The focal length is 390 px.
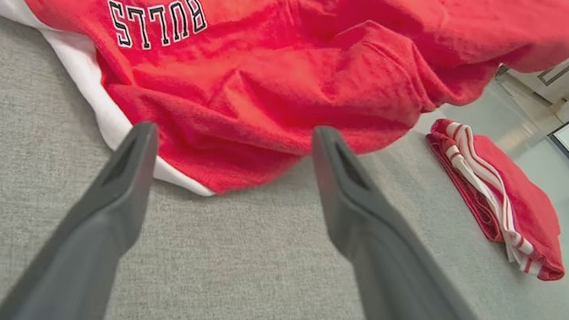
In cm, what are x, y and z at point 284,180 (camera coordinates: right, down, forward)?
(-0.1, 1.3, 25.7)

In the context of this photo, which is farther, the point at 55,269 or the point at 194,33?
the point at 194,33

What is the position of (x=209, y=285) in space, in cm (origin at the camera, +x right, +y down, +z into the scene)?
(-3.5, 5.8, 18.2)

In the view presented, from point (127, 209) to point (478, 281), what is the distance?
1.195ft

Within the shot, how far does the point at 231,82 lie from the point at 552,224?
44.4 cm

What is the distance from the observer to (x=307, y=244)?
24.1 centimetres

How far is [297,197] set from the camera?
257mm

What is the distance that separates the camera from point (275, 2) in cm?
23.7

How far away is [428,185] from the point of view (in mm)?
412

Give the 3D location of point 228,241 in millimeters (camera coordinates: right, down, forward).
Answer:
(-29, 42, 202)

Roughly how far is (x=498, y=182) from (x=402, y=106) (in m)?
0.28

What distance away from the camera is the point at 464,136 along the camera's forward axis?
454mm

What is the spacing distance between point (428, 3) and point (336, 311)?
0.606ft

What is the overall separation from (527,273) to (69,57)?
19.33 inches

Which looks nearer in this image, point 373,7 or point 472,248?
point 373,7

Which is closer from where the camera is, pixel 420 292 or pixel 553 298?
pixel 420 292

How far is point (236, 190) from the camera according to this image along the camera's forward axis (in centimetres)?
22.3

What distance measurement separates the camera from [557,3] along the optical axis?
0.762 feet

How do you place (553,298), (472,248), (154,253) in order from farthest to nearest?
1. (553,298)
2. (472,248)
3. (154,253)

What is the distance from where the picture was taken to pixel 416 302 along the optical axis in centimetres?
7.0

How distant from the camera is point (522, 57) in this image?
226mm

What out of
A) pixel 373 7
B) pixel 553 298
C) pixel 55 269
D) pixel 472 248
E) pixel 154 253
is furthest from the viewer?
pixel 553 298

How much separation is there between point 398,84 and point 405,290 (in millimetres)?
170
